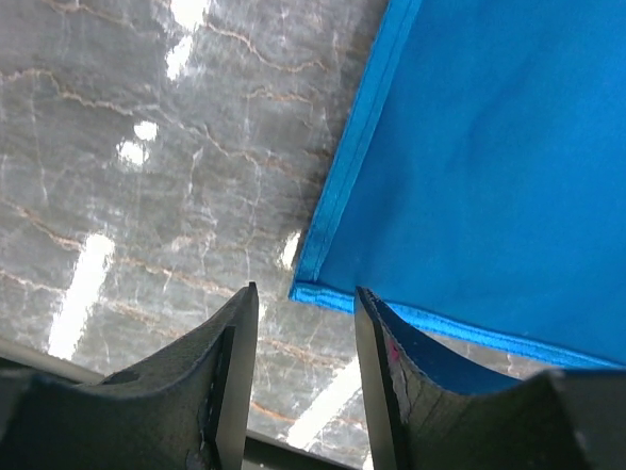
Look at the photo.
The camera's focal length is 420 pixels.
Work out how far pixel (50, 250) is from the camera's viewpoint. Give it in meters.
About 0.159 meters.
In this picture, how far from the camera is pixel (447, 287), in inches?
About 6.4 inches.
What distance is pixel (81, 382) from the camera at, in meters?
About 0.196 meters.
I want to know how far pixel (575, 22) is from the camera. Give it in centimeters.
About 11.9 centimeters.
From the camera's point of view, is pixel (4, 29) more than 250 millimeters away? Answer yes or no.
No.
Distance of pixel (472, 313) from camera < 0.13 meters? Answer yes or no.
No.
